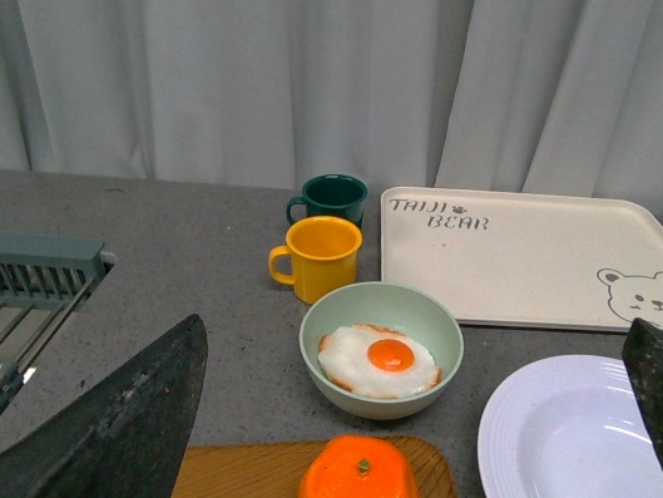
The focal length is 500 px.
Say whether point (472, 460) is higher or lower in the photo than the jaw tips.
lower

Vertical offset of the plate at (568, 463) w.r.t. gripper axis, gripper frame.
down by 27.1 centimeters

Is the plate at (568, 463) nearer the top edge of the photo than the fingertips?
no

